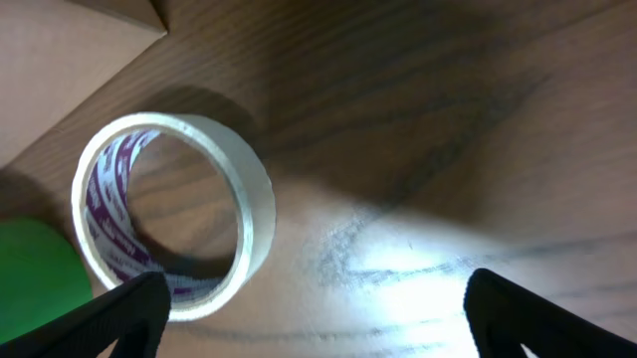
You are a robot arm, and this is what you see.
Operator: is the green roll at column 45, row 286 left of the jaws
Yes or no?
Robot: Yes.
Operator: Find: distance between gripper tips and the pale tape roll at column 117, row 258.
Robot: ~114 millimetres.
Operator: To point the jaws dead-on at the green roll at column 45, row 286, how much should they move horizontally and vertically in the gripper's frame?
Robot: Left 136 millimetres; down 46 millimetres.
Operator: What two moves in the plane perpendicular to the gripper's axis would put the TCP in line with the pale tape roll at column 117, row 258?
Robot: Left 96 millimetres; down 29 millimetres.
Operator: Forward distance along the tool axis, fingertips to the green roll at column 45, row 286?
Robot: ~51 millimetres.
